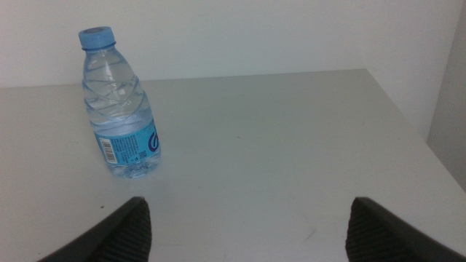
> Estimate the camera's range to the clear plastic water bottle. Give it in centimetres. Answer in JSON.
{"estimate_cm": 34.1}
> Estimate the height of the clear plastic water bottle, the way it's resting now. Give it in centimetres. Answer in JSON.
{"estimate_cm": 16.4}
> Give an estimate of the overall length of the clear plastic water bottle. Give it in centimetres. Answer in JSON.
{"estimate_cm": 16.7}
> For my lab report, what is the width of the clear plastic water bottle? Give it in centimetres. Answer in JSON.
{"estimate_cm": 6.2}
